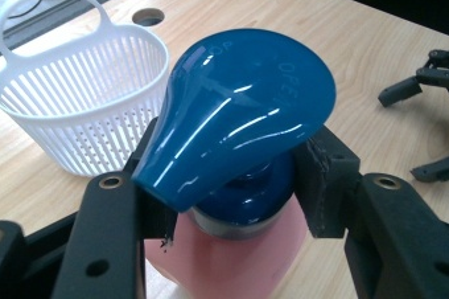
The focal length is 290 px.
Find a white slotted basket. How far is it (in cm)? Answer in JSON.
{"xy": [79, 93], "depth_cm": 28.7}
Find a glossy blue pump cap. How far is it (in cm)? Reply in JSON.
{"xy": [251, 97], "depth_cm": 7.0}
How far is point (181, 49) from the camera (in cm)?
39.4
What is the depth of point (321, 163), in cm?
8.2
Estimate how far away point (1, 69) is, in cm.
23.3
